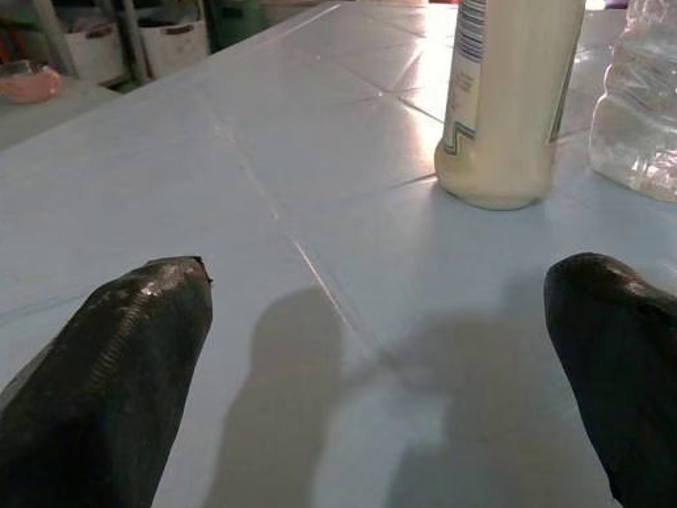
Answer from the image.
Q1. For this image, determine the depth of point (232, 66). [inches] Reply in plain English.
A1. Seen from the camera, point (232, 66) lies at a depth of 17.3 in.

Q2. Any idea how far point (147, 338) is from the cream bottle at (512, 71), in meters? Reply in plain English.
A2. Point (147, 338) and the cream bottle at (512, 71) sit about 0.157 m from each other.

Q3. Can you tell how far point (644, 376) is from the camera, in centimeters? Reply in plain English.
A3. Relative to the camera, point (644, 376) sits at a depth of 7.0 cm.

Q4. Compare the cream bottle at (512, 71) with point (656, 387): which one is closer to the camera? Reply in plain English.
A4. Looking at the cream bottle at (512, 71) and point (656, 387), the camera sits closer to point (656, 387).

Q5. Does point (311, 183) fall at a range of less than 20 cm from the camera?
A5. no

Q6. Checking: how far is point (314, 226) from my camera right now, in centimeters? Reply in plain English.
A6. The z-distance from the camera to point (314, 226) is 20.9 cm.

